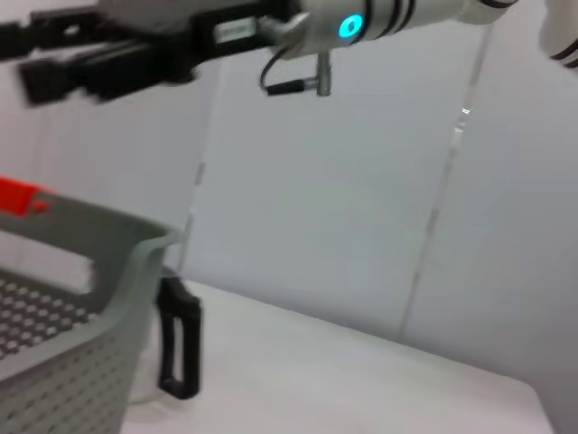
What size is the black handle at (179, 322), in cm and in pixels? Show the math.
Physical span ≈ 10.9 cm
Opposite edges: (179, 278), (179, 399)
Apparent span = 399 - 278 = 121 px
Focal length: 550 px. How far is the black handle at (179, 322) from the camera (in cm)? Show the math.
Depth = focal length · physical span / apparent span = 550 · 10.9 / 121 = 49.5 cm
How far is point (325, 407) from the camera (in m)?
0.59
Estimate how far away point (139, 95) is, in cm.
72.1
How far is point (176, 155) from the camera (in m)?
0.86
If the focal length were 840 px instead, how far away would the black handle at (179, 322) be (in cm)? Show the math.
Depth = focal length · physical span / apparent span = 840 · 10.9 / 121 = 75.7 cm
